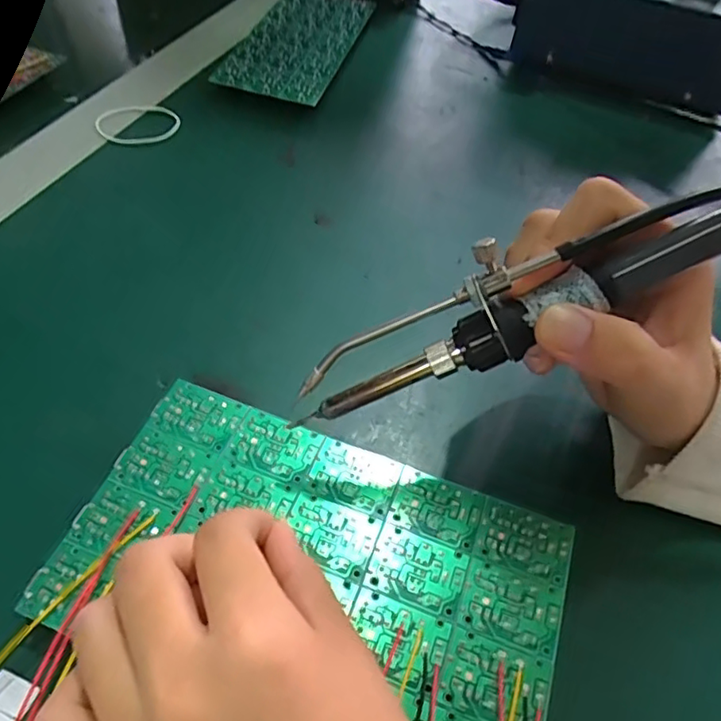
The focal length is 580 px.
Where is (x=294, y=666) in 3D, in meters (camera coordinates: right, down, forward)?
(-0.015, 0.071, 0.136)

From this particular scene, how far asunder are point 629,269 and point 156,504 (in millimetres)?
185

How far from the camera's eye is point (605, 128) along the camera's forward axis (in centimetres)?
44.1

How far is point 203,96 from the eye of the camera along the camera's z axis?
396mm

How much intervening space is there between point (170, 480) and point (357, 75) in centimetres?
34.4

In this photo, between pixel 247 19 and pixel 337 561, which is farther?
pixel 247 19

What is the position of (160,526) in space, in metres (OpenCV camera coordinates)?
(-0.074, 0.061, 0.215)

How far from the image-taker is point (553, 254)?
0.598ft

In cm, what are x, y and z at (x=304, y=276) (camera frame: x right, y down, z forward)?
(-3.2, -4.8, 33.1)

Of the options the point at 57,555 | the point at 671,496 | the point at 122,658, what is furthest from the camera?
the point at 671,496

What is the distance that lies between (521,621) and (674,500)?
0.284 feet

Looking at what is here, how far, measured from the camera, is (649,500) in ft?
0.795

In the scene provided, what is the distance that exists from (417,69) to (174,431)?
370 mm

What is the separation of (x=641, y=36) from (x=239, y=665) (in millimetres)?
492

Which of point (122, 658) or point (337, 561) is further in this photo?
point (337, 561)

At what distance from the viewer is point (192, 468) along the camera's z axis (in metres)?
0.230

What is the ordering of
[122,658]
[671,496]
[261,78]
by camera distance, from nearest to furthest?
[122,658] → [671,496] → [261,78]

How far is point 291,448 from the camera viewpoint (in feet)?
0.782

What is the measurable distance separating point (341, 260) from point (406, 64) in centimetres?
23.0

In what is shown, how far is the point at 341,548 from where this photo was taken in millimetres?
216

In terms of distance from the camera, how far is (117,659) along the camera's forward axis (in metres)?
0.150

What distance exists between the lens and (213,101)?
392mm

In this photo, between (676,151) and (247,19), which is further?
(247,19)
